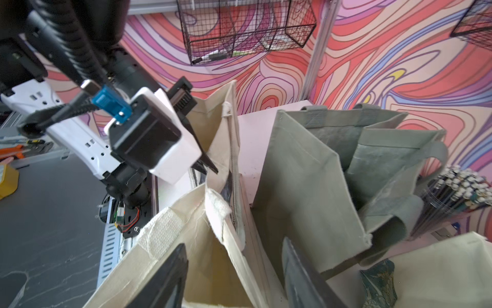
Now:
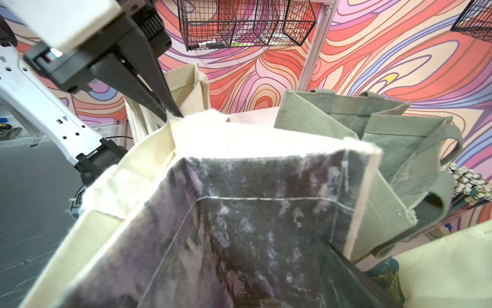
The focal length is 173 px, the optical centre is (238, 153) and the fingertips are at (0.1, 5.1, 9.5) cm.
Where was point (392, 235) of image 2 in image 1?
[354, 254]
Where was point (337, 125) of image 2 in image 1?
[322, 146]
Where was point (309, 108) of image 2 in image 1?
[298, 128]
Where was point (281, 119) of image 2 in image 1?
[275, 135]
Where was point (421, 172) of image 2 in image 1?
[398, 191]
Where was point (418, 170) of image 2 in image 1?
[398, 188]
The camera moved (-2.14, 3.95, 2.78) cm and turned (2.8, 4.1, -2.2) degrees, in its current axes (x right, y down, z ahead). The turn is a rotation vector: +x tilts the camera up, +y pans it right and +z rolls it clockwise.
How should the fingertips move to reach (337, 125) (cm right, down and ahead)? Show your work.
In image 1: (322, 146)
Lens distortion: small
Corrected for the turn = (322, 146) rotated by (-2.8, -4.1, 2.2) degrees = (307, 157)
Shift in y = 157 - 125 = 32 px
Pixels from centre = 157 - 153 = 4 px
Depth = (focal length * move down - pixels from centre * move ahead) / shift = (173 * 3.95 - 4 * 2.78) / 32 = (683.35 - 11.12) / 32 = 672.23 / 32 = 21.0 cm
Right of the camera ~ 12.2 cm
Down from the camera ~ -3.2 cm
Offset = (right, down, depth) - fingertips = (12.2, -3.2, 21.0) - (0.1, 5.1, 9.5) = (12.1, -8.3, 11.5) cm
Between the fingers? no
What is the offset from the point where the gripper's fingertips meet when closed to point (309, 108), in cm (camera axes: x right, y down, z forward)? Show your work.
In image 1: (298, 128)
Lens distortion: small
Corrected for the turn = (298, 128) rotated by (-2.8, -4.1, 2.2) degrees = (285, 139)
Shift in y = 139 - 108 = 31 px
Pixels from centre = 139 - 153 = -14 px
Depth = (focal length * move down - pixels from centre * move ahead) / shift = (173 * 3.95 - (-14) * 2.78) / 31 = (683.35 - (-38.92)) / 31 = 722.27 / 31 = 23.3 cm
Right of the camera ~ 9.7 cm
Down from the camera ~ -5.7 cm
Offset = (right, down, depth) - fingertips = (9.7, -5.7, 23.3) - (0.1, 5.1, 9.5) = (9.6, -10.8, 13.8) cm
Between the fingers? no
